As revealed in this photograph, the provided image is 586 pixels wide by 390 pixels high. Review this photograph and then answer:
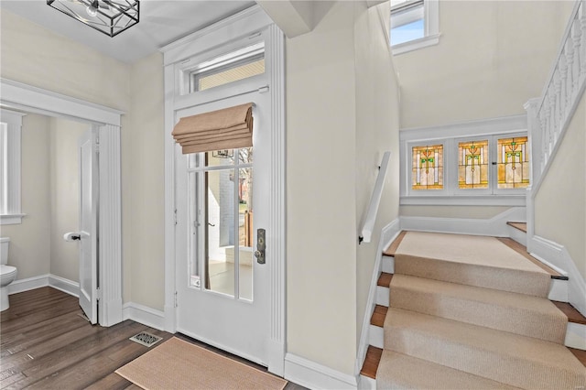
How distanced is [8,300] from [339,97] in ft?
13.9

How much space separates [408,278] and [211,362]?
1.68 m

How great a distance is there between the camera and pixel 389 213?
2.92m

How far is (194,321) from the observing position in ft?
7.32

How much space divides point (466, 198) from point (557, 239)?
5.87 feet

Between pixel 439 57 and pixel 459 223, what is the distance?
242cm

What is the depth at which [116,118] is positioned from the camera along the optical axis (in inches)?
99.6

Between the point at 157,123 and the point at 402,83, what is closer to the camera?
the point at 157,123

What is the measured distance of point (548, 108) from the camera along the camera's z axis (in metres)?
2.13

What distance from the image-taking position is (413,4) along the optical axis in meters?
3.97

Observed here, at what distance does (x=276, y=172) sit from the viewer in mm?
1798

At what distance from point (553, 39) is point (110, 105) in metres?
5.09

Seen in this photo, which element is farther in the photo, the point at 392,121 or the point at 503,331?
the point at 392,121

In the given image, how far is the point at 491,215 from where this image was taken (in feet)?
11.4

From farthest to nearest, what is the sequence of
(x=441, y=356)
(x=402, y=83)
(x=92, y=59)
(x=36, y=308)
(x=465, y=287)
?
(x=402, y=83), (x=36, y=308), (x=92, y=59), (x=465, y=287), (x=441, y=356)

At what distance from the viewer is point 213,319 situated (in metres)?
2.12

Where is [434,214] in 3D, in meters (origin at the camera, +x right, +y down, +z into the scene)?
(2.08, 0.29, 3.81)

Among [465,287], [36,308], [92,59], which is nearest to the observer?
[465,287]

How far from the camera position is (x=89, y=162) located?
8.44 ft

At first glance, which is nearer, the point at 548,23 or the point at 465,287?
the point at 465,287

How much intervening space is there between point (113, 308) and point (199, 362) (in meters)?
1.21

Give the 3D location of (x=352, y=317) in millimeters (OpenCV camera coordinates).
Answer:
(356, 725, 1532)

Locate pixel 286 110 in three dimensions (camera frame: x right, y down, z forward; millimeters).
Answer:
(-47, -578, 1764)
